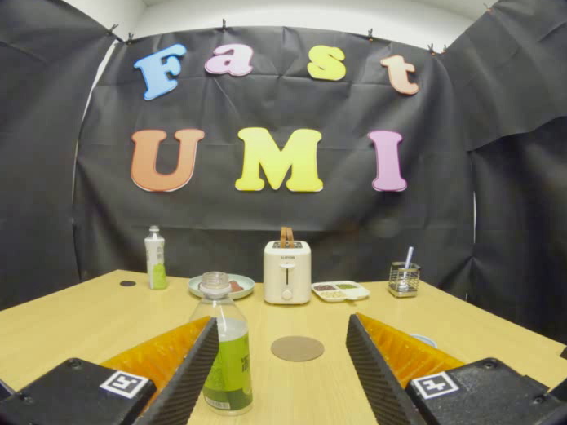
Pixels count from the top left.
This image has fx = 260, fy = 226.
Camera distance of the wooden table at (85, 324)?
The wooden table at (85, 324) has a depth from the camera of 36.1 centimetres.
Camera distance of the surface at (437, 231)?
The surface at (437, 231) has a depth from the camera of 95.4 centimetres.
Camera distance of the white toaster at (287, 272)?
The white toaster at (287, 272) has a depth from the camera of 62.6 centimetres.
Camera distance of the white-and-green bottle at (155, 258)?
The white-and-green bottle at (155, 258) has a depth from the camera of 67.9 centimetres.
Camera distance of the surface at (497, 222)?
The surface at (497, 222) has a depth from the camera of 79.8 centimetres.
